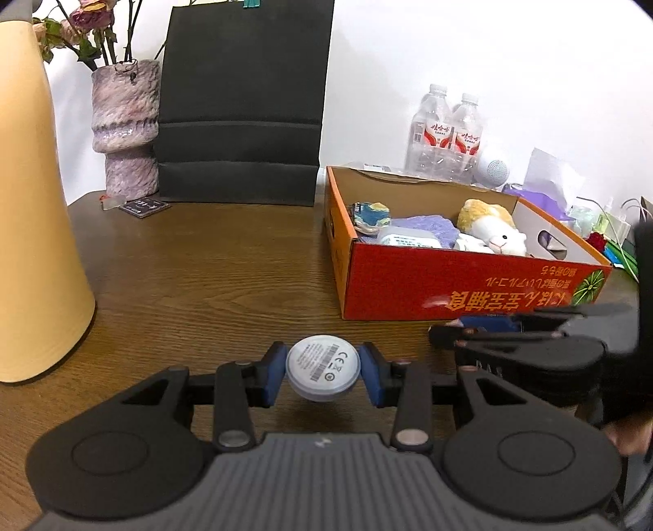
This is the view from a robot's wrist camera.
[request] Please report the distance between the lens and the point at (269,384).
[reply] 10.0 cm
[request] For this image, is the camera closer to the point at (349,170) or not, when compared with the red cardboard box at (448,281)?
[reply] Nope
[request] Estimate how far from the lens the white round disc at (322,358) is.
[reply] 13.6 cm
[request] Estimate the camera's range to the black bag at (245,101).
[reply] 36.6 cm
